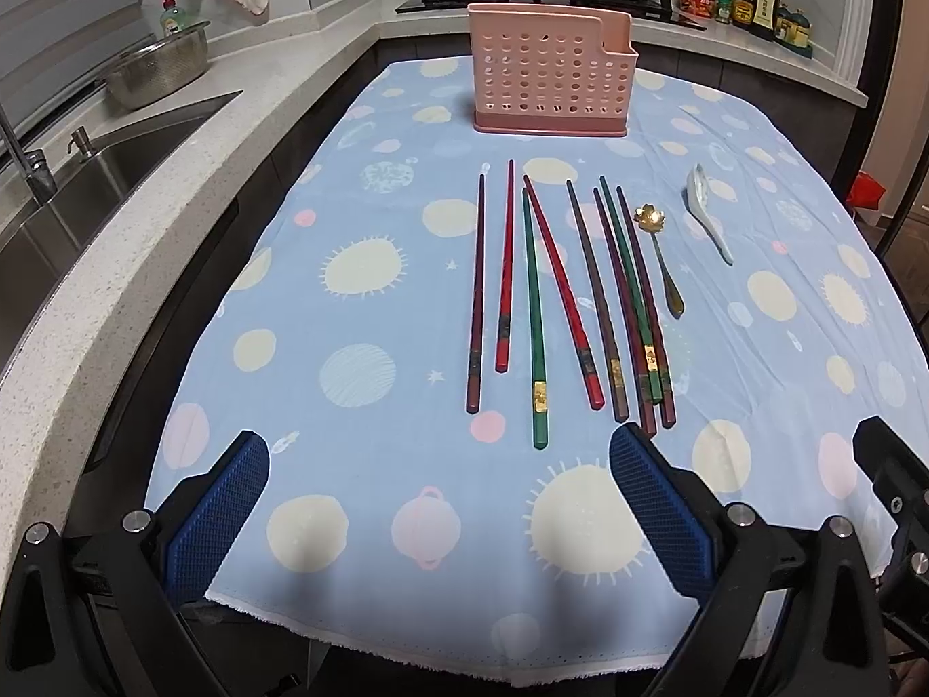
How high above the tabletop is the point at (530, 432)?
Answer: About 0.0 centimeters
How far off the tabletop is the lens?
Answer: About 21.7 centimeters
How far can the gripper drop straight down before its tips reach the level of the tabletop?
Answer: About 9.5 centimeters
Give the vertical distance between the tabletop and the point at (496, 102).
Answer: About 3.4 centimeters
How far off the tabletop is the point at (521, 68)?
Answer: About 7.7 centimeters
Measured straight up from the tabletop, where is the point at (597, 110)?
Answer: About 2.9 centimeters
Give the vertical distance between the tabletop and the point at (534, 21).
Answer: About 13.2 centimeters
